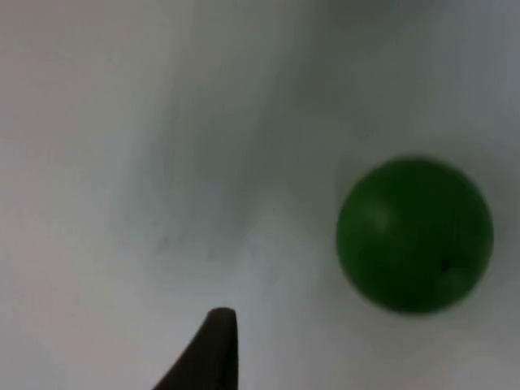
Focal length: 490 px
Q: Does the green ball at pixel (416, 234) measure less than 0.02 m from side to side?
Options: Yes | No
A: No
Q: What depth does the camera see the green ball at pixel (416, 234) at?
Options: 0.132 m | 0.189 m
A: 0.132 m
